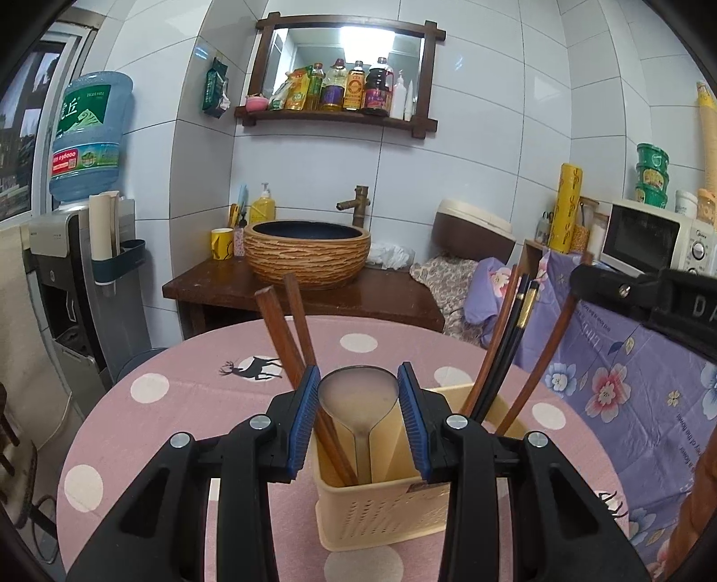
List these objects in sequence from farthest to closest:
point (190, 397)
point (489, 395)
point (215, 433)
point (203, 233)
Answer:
point (203, 233) → point (190, 397) → point (215, 433) → point (489, 395)

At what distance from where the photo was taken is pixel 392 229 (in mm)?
1039

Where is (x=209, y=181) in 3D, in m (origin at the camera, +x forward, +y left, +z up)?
(0.793, 0.526, 0.417)

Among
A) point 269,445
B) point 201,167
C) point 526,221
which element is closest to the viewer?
point 269,445

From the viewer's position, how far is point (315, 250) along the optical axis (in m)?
0.643

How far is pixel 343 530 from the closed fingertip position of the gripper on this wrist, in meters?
0.132

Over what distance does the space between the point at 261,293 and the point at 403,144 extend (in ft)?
3.299

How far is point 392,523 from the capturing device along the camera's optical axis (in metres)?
0.153

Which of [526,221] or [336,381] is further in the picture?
[526,221]

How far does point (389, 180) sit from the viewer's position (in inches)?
37.93

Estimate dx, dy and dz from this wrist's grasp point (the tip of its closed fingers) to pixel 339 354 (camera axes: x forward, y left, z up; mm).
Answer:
(344, 35, -59)

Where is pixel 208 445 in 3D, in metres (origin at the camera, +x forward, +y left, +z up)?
(0.066, 0.046, -0.044)

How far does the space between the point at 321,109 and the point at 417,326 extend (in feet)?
2.603

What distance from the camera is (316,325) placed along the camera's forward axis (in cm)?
55.7

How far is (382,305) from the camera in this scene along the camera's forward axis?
69.4 cm

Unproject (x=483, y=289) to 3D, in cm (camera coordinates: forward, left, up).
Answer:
(64.3, -31.2, 2.7)

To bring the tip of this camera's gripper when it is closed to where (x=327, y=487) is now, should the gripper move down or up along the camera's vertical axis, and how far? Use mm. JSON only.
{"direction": "down", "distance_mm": 54}

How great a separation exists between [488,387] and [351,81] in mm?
1008

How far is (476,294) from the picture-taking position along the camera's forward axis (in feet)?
2.123

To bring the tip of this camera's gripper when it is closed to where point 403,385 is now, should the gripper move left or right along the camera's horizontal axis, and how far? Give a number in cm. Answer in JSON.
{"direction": "right", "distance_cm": 1.8}

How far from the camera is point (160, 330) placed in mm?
766

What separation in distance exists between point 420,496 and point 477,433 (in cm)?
9.9

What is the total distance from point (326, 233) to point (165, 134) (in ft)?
2.133

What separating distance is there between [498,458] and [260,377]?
386 mm

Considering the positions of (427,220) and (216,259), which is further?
(427,220)

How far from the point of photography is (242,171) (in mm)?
938
